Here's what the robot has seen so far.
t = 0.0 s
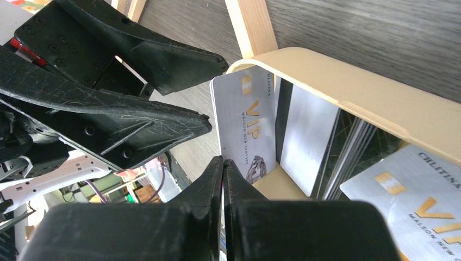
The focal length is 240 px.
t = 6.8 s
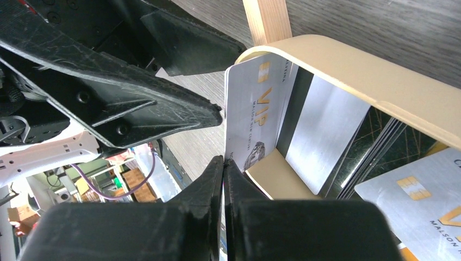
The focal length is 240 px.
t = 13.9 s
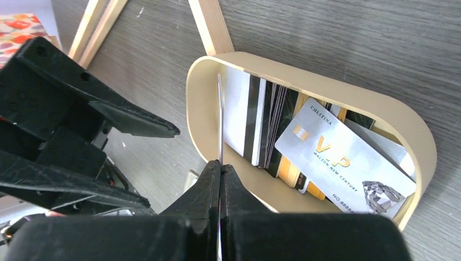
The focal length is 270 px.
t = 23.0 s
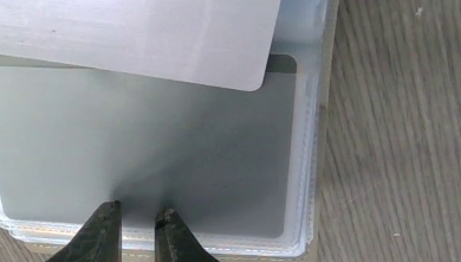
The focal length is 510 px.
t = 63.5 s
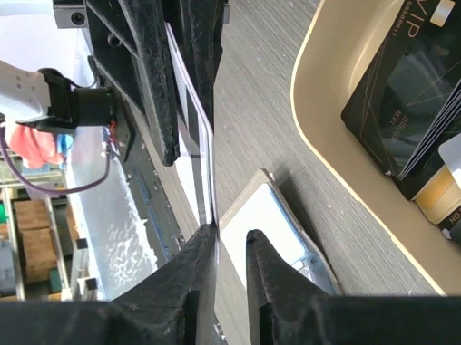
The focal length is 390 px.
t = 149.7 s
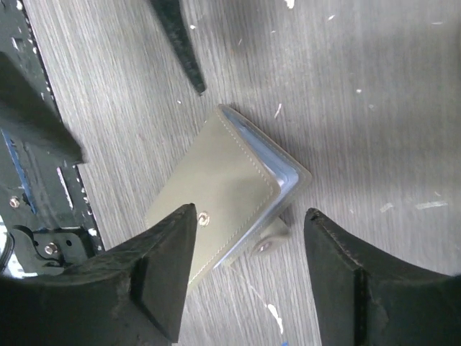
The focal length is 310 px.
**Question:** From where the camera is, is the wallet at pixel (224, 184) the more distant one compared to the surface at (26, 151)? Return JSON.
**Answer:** {"result": false}

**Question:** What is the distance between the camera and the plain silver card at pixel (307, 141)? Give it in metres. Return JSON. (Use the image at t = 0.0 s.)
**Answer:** {"result_m": 0.147}

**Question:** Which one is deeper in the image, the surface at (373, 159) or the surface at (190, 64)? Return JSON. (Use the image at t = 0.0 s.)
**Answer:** {"result": "surface at (190, 64)"}

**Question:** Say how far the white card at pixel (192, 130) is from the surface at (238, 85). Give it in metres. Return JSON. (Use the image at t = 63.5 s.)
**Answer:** {"result_m": 0.231}

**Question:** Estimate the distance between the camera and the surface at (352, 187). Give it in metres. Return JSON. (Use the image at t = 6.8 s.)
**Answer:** {"result_m": 0.132}

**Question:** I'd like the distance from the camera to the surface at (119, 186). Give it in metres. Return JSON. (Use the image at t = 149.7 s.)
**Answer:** {"result_m": 0.263}

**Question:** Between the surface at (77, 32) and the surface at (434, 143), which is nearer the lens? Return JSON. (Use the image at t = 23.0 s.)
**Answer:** {"result": "surface at (77, 32)"}

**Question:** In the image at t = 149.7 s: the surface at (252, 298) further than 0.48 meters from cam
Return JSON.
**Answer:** {"result": false}

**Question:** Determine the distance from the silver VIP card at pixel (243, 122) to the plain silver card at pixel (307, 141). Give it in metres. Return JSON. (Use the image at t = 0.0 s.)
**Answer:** {"result_m": 0.042}

